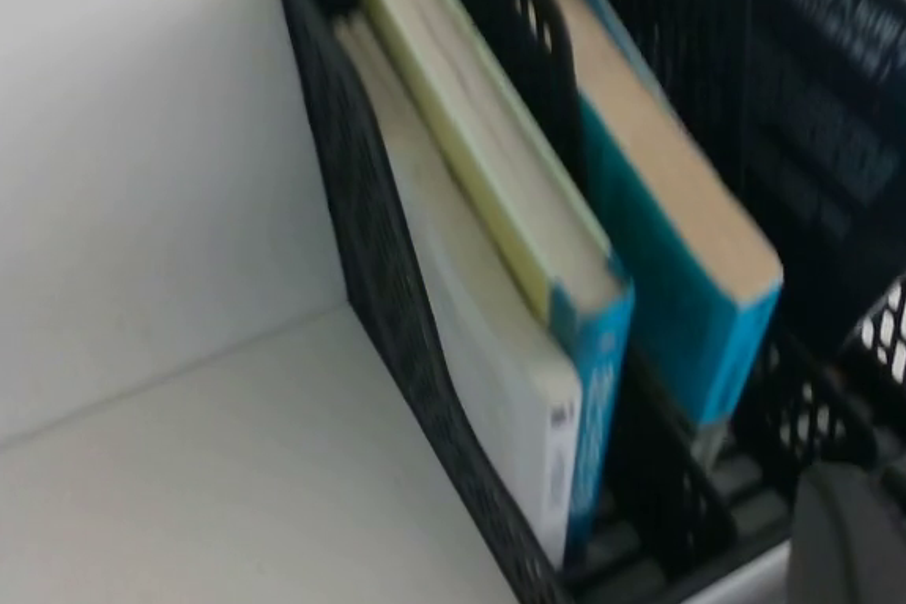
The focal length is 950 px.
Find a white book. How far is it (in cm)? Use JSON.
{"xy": [516, 382], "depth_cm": 34.6}
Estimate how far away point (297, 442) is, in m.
0.553
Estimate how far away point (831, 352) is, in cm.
50.2
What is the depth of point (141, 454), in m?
0.542
